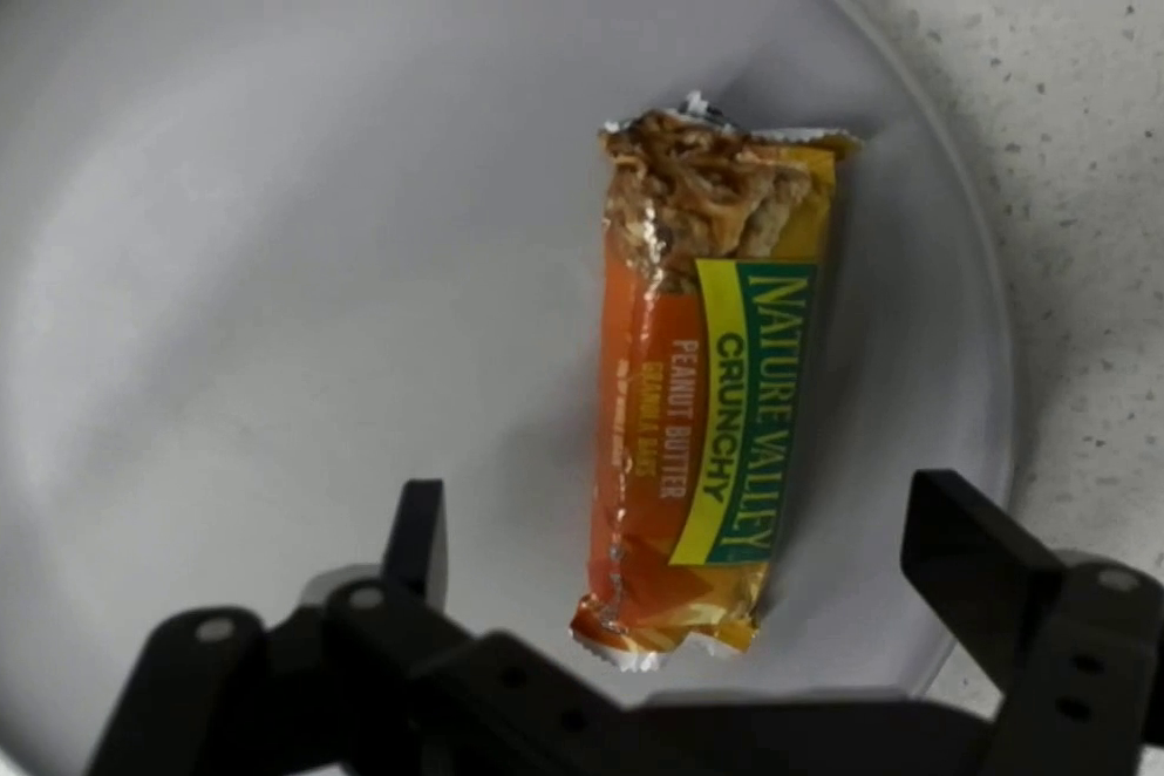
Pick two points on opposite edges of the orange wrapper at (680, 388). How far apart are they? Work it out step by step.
True size ≈ 12.2 cm
Edges: (629, 668), (730, 124)
Size in pixels = sqrt((730 - 629)^2 + (668 - 124)^2) = 553 px
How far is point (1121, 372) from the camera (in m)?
0.203
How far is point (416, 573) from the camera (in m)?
0.122
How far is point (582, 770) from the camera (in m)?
0.076
